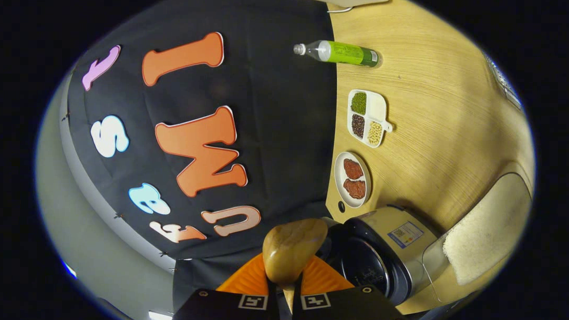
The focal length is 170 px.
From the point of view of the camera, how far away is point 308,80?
0.521m

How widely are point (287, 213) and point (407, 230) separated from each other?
2.340 feet

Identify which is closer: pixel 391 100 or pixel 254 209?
pixel 391 100

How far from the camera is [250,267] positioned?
0.095 m

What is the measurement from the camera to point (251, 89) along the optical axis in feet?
1.635

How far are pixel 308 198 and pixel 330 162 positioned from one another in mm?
248

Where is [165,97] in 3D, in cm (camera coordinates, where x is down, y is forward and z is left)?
(-25.0, 42.4, 39.7)

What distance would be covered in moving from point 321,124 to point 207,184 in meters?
0.538

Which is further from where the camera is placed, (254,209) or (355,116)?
(254,209)

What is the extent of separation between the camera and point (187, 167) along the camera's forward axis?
0.580 m

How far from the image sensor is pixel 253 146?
61.1 cm

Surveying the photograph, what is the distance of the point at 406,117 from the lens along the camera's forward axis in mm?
283

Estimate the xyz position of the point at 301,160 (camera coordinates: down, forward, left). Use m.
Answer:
(0.000, 0.697, -0.070)

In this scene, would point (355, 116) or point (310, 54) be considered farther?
point (355, 116)

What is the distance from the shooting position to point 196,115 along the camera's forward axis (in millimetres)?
494

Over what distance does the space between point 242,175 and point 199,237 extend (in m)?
0.575

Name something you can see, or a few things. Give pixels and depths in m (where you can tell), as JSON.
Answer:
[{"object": "clear rice container", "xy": [486, 234]}, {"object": "wooden spoon", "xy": [291, 247], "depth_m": 0.081}, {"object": "green bottle", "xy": [340, 52], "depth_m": 0.259}, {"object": "wooden table", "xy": [432, 113]}, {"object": "rice cooker", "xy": [380, 254], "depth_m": 0.187}]

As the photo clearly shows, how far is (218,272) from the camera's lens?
0.824m
